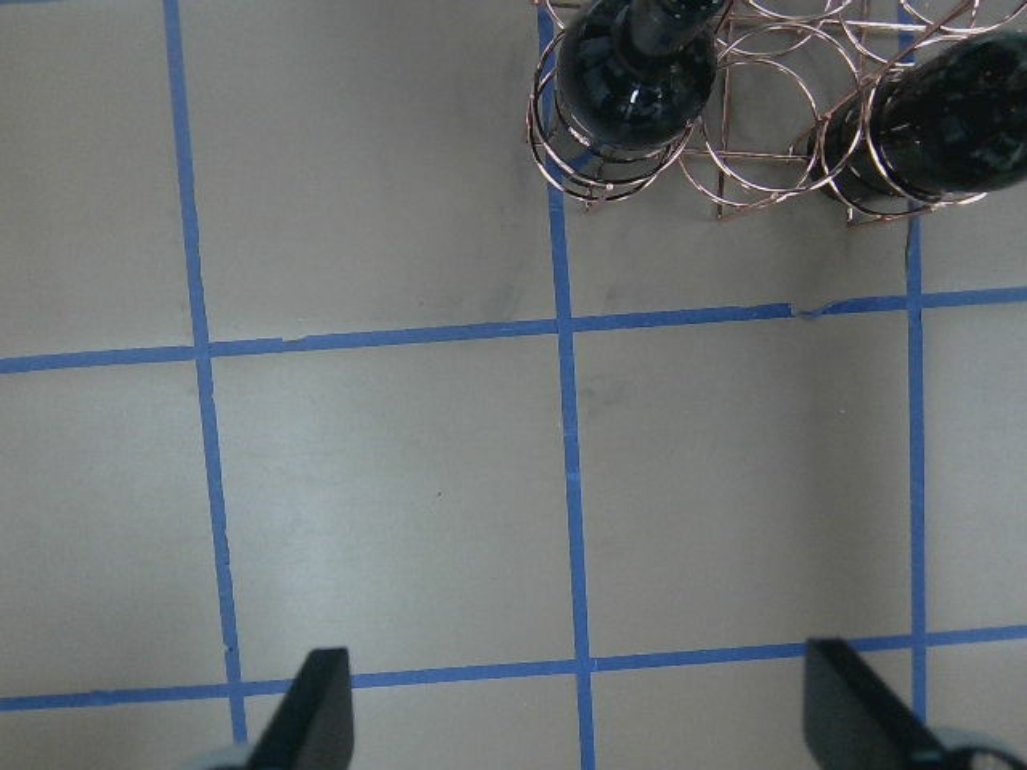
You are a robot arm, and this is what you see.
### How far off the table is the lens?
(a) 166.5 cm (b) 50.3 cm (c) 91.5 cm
b

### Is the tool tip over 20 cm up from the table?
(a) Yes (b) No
a

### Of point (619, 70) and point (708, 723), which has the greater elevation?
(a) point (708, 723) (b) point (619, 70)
b

